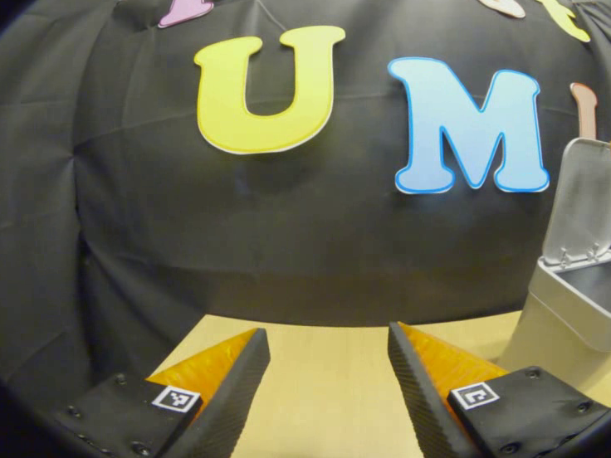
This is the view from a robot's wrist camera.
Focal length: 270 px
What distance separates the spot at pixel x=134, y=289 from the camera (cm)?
66.8 cm
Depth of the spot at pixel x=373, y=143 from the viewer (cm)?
47.1 cm
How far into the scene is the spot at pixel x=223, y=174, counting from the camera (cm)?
52.9 cm
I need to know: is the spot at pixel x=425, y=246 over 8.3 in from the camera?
Yes
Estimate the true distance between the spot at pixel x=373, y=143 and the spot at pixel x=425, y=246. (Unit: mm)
253 mm
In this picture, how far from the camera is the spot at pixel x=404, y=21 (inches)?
15.2 in
